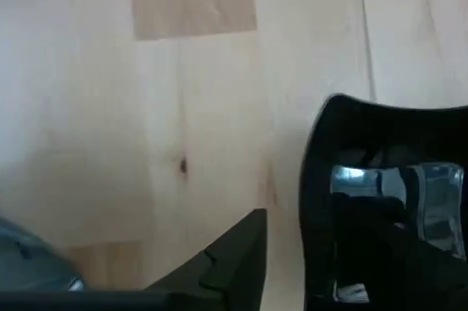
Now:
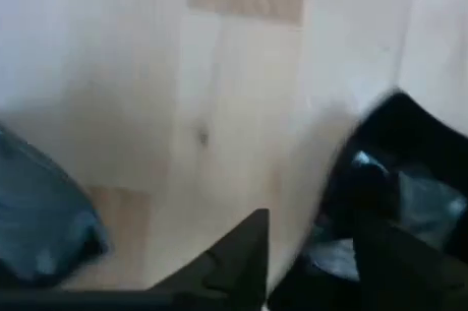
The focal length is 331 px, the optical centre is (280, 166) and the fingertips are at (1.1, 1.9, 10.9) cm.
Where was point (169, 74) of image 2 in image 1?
[132, 110]
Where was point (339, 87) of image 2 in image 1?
[313, 83]
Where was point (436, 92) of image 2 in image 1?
[414, 69]
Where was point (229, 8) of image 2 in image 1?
[179, 29]
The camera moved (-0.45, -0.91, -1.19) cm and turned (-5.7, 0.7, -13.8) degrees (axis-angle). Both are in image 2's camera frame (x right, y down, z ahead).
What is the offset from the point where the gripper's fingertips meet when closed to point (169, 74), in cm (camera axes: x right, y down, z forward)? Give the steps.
In image 1: (132, 110)
Lens distortion: small
Without the rotation = (132, 110) rotated by (5.7, -0.7, 13.8) degrees = (145, 40)
Parallax in y = 40 - 74 = -34 px
Pixels from centre = 40 - 166 = -126 px
Depth = (focal length * move down - pixels from centre * move ahead) / parallax = (331 * (-0.91) - (-126) * (-1.19)) / (-34) = (-301.21 - 149.94) / (-34) = -451.15 / (-34) = 13.3 cm
Right of the camera = (x - centre x) * depth / focal length = (169 - 280) * 13.3 / 331 = -4.5 cm
Down from the camera = (y - centre y) * depth / focal length = (74 - 166) * 13.3 / 331 = -3.7 cm
From the fingertips = (right, down, depth) - fingertips = (-4.5, -3.7, 13.3) - (1.1, 1.9, 10.9) = (-5.6, -5.6, 2.4) cm
Would the fingertips close on that exact spot? no
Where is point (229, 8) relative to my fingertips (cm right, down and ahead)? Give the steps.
In image 1: (179, 29)
Lens distortion: small
Without the rotation = (179, 29) rotated by (5.7, -0.7, 13.8) degrees = (211, -34)
Parallax in y = -34 - 8 = -42 px
Pixels from centre = -34 - 166 = -200 px
Depth = (focal length * move down - pixels from centre * move ahead) / parallax = (331 * (-0.91) - (-200) * (-1.19)) / (-42) = (-301.21 - 238) / (-42) = -539.21 / (-42) = 12.8 cm
Right of the camera = (x - centre x) * depth / focal length = (229 - 280) * 12.8 / 331 = -2.0 cm
Down from the camera = (y - centre y) * depth / focal length = (8 - 166) * 12.8 / 331 = -6.1 cm
From the fingertips = (right, down, depth) - fingertips = (-2.0, -6.1, 12.8) - (1.1, 1.9, 10.9) = (-3.1, -8.0, 1.9) cm
Would the fingertips close on that exact spot? no
